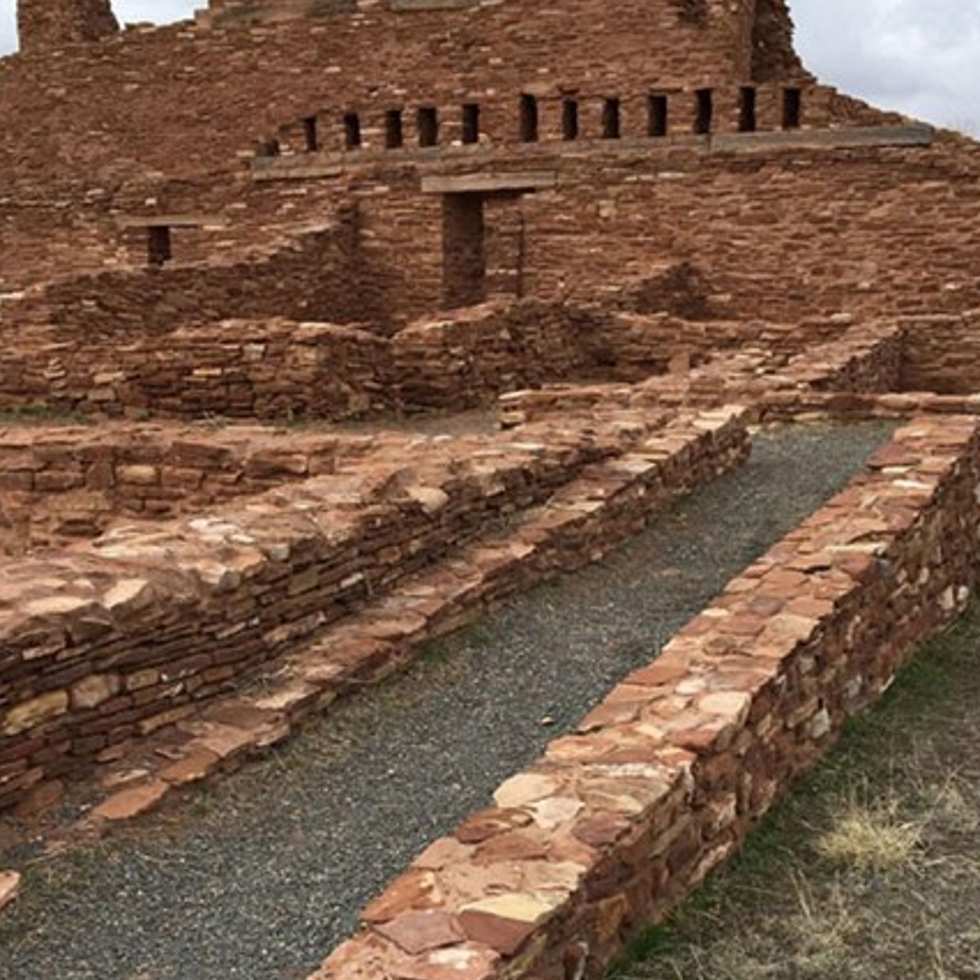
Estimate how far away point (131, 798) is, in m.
4.719
